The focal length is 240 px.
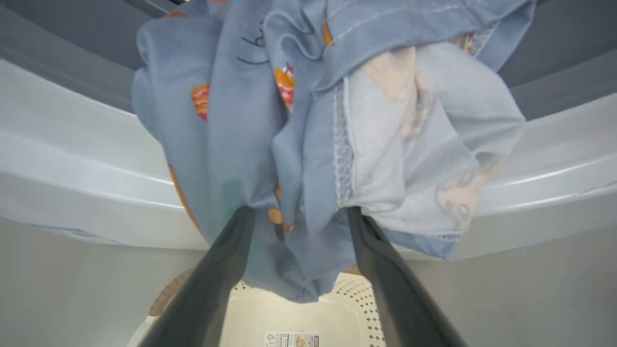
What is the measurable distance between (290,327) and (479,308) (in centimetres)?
29.2

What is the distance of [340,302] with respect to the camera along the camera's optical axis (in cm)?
32.8

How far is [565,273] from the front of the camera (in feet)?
1.286

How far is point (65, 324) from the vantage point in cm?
28.4

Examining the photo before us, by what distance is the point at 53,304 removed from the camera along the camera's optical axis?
0.293 meters

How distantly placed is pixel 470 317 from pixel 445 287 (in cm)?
5.2

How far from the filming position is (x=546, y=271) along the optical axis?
39.0cm

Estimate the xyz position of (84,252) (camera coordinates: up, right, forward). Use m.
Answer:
(-0.122, -0.324, 0.327)

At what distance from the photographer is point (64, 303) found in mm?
295

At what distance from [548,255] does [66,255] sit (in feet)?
2.613

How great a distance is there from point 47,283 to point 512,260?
2.374ft

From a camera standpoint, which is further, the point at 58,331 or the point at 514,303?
the point at 514,303

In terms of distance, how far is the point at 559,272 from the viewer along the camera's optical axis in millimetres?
392

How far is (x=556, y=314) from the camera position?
356 millimetres

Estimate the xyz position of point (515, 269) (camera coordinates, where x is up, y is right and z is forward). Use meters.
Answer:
(-0.172, 0.357, 0.385)

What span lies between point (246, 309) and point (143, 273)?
0.154m

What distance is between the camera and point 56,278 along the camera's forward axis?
0.307 metres

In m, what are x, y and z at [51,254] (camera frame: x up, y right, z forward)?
(-0.123, -0.371, 0.320)

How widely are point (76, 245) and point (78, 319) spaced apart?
0.102m

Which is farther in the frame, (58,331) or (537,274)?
(537,274)
